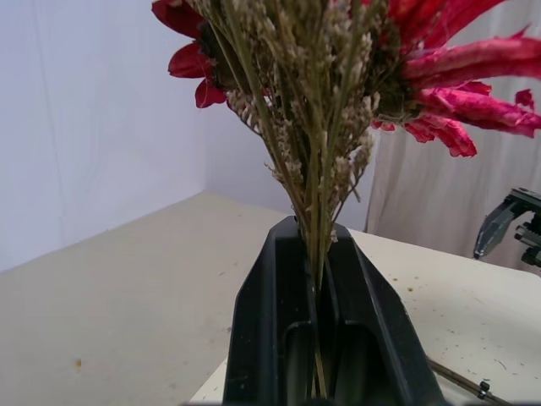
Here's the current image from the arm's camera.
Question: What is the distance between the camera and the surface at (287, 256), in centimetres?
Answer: 7.1 centimetres

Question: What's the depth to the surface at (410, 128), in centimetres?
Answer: 10.5 centimetres

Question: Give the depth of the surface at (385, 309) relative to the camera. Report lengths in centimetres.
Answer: 6.4 centimetres

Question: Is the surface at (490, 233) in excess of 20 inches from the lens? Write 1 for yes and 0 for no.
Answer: 0

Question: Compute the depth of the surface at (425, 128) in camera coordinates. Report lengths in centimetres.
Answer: 10.2 centimetres

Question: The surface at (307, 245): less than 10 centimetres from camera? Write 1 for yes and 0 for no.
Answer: 1

